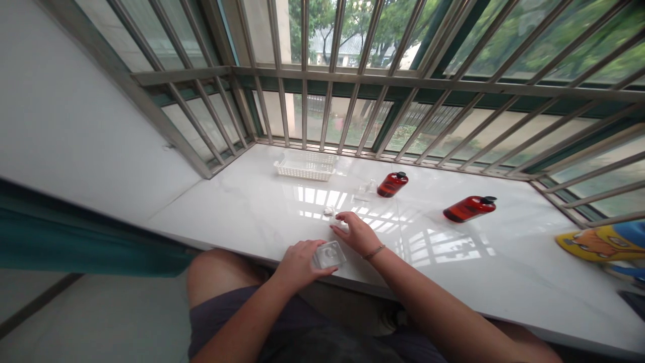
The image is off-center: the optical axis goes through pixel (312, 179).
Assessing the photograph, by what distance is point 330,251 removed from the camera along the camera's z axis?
0.392 metres

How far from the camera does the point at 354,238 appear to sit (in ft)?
1.285

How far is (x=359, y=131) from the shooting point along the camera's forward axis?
4.744m

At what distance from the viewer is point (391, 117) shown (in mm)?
688

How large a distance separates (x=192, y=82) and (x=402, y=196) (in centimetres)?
115.1

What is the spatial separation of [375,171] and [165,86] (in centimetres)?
97.3

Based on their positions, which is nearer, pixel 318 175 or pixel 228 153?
pixel 318 175

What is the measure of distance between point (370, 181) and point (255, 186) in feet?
2.614

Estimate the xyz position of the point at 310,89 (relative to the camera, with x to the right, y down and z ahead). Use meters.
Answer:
(-0.009, -0.498, 0.652)

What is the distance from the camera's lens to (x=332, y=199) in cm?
128.2

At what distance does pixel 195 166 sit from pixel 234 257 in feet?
1.517

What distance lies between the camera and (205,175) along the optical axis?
2.122 ft

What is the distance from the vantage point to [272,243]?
0.465 metres

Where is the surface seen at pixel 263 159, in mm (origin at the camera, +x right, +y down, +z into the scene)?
(-322, -168, 1019)

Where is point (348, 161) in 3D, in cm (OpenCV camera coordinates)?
(20.9, -13.5, 89.0)

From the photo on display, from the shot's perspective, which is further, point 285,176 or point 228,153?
point 228,153

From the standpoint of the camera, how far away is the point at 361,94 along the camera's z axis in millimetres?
630

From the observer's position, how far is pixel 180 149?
53.9cm

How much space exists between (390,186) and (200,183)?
770mm

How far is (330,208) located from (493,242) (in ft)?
3.459
